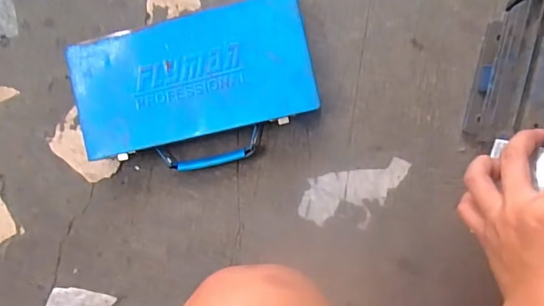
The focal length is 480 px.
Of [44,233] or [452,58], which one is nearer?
[452,58]

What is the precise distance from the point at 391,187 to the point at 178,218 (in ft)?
0.923

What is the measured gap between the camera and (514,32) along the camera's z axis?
470 millimetres

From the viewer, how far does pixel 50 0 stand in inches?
26.30

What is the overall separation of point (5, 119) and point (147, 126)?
0.242 metres

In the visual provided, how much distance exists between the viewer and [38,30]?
668 millimetres

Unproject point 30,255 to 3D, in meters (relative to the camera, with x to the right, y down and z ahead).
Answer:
(-0.339, 0.143, 0.674)

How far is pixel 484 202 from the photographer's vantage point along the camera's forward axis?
407mm

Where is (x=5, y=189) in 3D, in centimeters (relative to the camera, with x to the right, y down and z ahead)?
(-37.9, 5.1, 68.0)

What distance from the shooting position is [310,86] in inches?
22.46

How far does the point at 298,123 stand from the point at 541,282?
1.112ft

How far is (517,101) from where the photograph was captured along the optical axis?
1.498 ft

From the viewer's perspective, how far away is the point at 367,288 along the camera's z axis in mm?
608

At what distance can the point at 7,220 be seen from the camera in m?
0.675

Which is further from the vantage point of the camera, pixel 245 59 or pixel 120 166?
pixel 120 166

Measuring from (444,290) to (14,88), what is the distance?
2.089 ft

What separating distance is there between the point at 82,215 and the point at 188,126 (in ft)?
0.713

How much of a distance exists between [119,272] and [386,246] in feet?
1.174

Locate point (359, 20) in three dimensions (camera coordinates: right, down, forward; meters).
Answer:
(0.111, -0.168, 0.608)

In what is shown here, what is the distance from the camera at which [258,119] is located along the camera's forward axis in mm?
577

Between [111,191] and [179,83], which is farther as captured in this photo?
[111,191]
